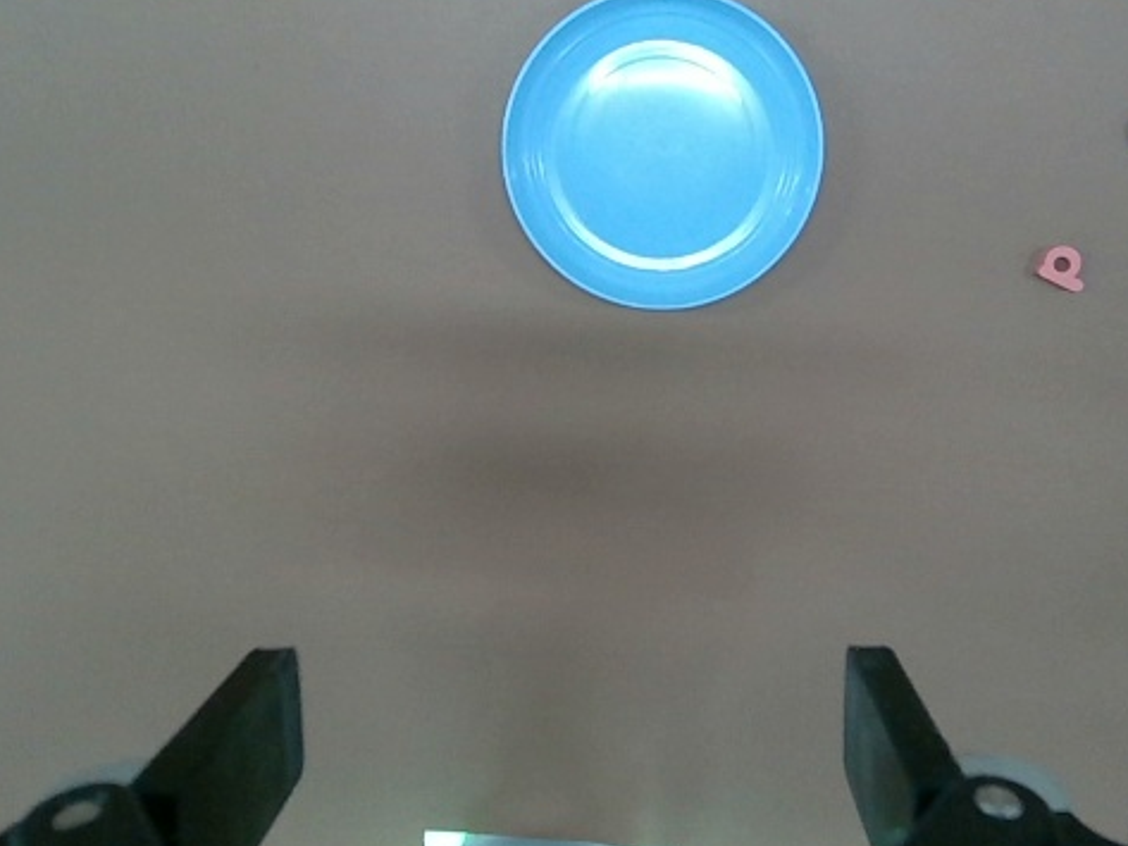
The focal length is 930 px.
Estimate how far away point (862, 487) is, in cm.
63.8
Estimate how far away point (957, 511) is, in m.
0.643
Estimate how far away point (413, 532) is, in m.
0.642
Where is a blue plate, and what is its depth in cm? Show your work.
Pixel: (661, 141)
Opposite edges: (504, 147), (821, 147)
Apparent size = 821 - 504 = 317 px
Real size: about 19.5 cm
Depth = focal length * real size / apparent size = 930 * 19.5 / 317 = 57.2 cm
